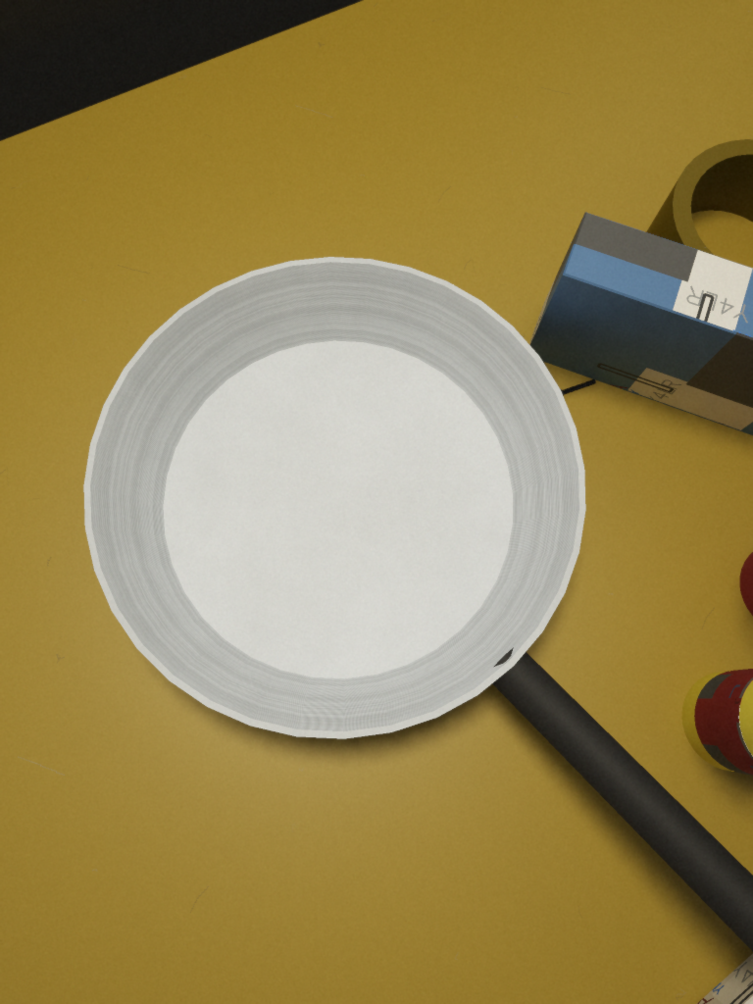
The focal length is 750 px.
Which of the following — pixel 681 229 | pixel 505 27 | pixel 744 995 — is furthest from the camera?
pixel 505 27

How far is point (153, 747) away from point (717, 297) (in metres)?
0.34

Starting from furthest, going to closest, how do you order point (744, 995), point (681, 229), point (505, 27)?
point (505, 27) > point (681, 229) > point (744, 995)

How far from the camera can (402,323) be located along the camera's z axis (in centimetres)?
40.9

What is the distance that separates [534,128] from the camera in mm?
468

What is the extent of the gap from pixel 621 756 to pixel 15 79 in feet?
1.76

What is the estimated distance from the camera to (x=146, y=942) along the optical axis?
346mm

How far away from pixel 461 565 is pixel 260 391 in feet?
0.48

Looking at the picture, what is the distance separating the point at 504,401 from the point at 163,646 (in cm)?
21.2

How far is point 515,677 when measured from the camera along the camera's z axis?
1.102 feet

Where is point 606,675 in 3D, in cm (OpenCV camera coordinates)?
(11.7, 8.8, 38.1)

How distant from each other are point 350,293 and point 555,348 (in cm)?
11.5

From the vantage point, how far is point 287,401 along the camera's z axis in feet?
1.35

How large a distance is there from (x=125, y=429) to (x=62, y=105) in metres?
0.29

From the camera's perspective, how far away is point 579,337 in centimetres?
38.9

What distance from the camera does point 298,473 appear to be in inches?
15.83

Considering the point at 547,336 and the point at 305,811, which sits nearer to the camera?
the point at 305,811

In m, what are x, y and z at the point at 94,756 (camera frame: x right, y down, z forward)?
(-0.138, 0.125, 0.366)

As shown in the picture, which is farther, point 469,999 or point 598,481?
point 598,481

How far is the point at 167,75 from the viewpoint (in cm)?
53.5

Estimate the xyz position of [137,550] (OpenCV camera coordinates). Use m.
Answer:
(-0.118, 0.024, 0.370)

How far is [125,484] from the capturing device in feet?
1.23
